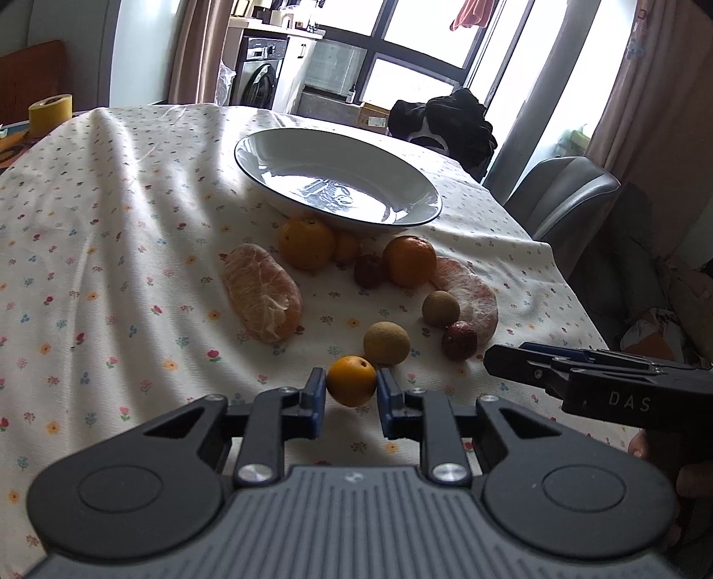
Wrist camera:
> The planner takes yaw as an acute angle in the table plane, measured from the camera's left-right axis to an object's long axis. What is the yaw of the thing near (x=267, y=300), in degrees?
About 49 degrees.
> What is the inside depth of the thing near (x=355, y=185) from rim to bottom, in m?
About 0.03 m.
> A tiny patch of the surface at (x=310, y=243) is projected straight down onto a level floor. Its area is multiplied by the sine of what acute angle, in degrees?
About 35 degrees.
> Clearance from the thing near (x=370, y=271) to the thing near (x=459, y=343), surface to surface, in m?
About 0.06 m.
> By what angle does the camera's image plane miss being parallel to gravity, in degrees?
About 40 degrees.
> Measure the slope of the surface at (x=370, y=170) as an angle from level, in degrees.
About 36 degrees.
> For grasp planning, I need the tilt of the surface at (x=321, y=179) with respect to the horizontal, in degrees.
About 3 degrees.
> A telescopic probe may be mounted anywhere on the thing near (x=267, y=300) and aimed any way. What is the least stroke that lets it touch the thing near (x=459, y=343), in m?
About 0.09 m.
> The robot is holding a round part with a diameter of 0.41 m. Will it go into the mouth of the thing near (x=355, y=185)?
No.
